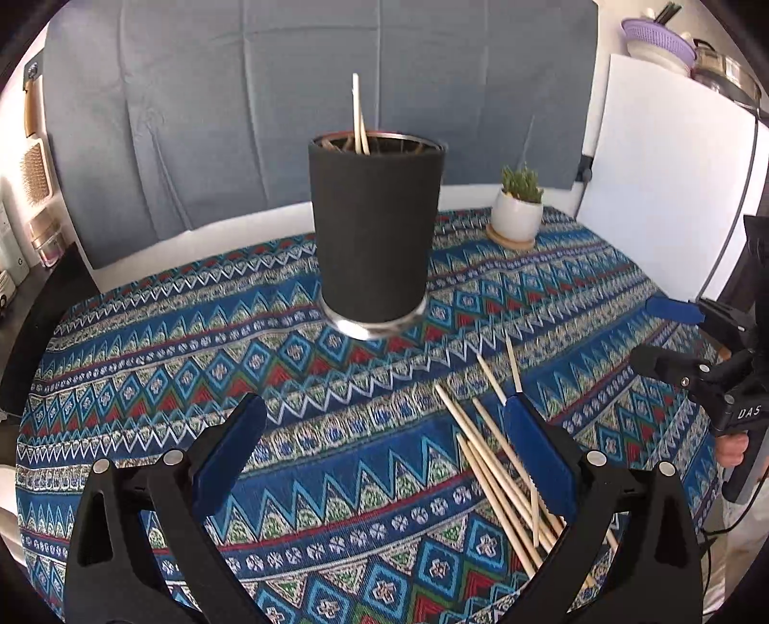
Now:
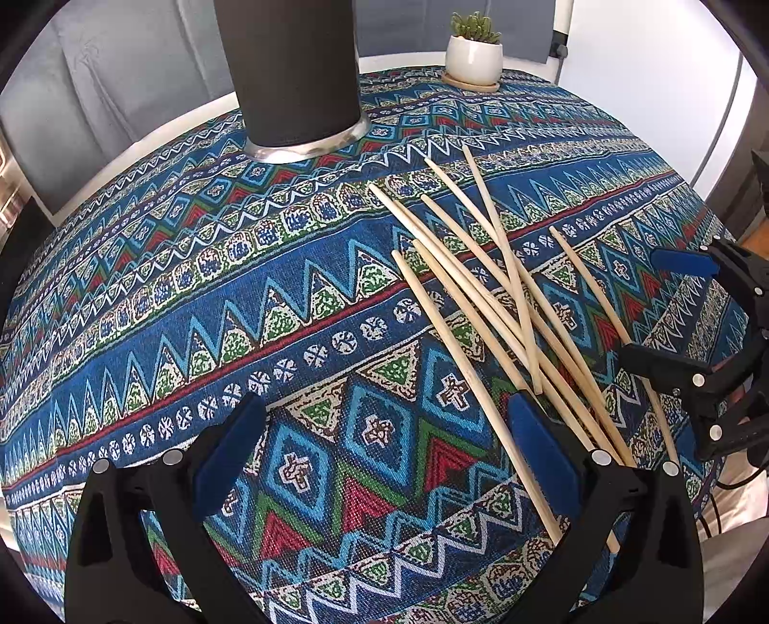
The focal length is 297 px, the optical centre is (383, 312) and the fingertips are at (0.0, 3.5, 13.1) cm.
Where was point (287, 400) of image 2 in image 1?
[379, 550]
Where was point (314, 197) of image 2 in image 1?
[393, 395]
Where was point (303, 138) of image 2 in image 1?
[376, 319]
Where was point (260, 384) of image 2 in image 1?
[360, 539]
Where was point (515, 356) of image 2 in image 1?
[525, 523]
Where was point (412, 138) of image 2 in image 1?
[467, 331]
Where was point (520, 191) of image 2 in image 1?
[545, 386]
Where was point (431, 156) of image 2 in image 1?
[482, 352]
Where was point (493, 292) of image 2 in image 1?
[516, 481]
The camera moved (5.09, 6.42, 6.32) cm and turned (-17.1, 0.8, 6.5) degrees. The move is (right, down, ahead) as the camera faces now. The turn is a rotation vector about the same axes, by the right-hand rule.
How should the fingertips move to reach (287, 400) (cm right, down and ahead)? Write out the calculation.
Match in image 1: (379, 550)
Lens distortion: too large to triangulate
Depth: about 11.7 cm
Right of the camera: about -4.1 cm
Down from the camera: about 3.7 cm
Offset = (right, down, depth) - fingertips = (-4.1, 3.7, 11.7) - (0.0, 3.5, 13.1) = (-4.1, 0.2, -1.4) cm
Between the fingers? maybe
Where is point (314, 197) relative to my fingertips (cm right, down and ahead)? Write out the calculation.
Match in image 1: (393, 395)
Lens distortion: too large to triangulate
Depth: about 17.4 cm
Right of the camera: about -4.4 cm
Down from the camera: about -7.3 cm
Offset = (right, down, depth) - fingertips = (-4.4, -7.3, 17.4) - (0.0, 3.5, 13.1) = (-4.4, -10.8, 4.3) cm
Between the fingers? no
